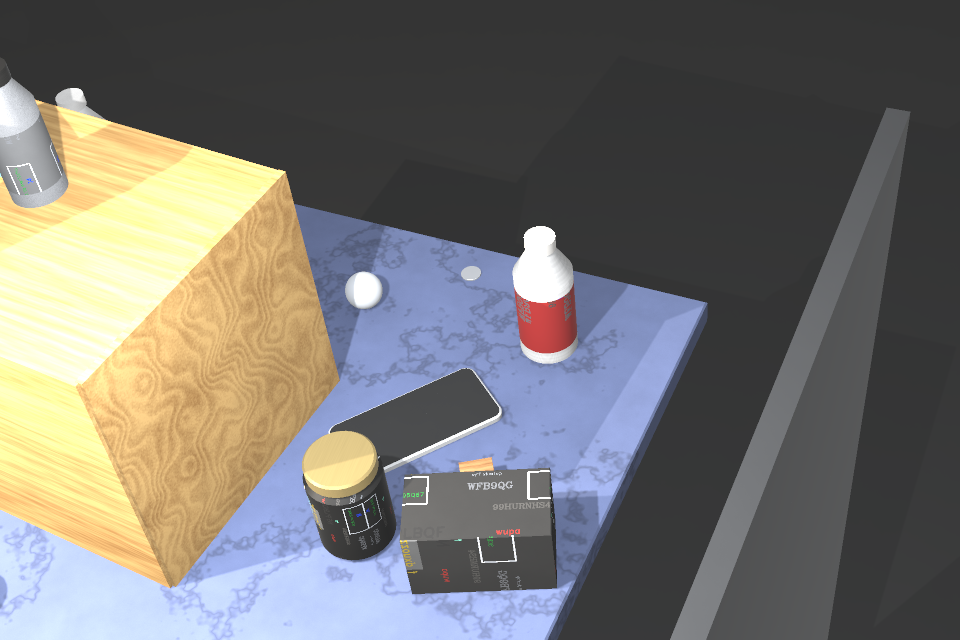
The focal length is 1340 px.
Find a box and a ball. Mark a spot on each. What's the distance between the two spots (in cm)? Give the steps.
Box: at (479, 531), depth ≈ 111.2 cm
Ball: at (363, 290), depth ≈ 140.1 cm
Offset across the image ≈ 24.0 cm
Depth offset = 140.1 − 111.2 = 28.9 cm
Total distance = √(offset across the image² + depth offset²) = √(24.0² + 28.9²) = 37.6 cm
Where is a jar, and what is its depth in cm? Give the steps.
Location: (348, 495)
Edges: (330, 433), (368, 556)
Apparent size = √((368 − 330)² + (556 − 433)²) = 129 px
Real size ≈ 11.8 cm
Distance from the camera = focal length × real size / apparent size = 1340 × 11.8 / 129 = 122.6 cm
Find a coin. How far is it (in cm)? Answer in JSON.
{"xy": [471, 273], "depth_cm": 144.9}
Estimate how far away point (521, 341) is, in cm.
135.2
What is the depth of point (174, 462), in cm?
114.4
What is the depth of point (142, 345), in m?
1.059
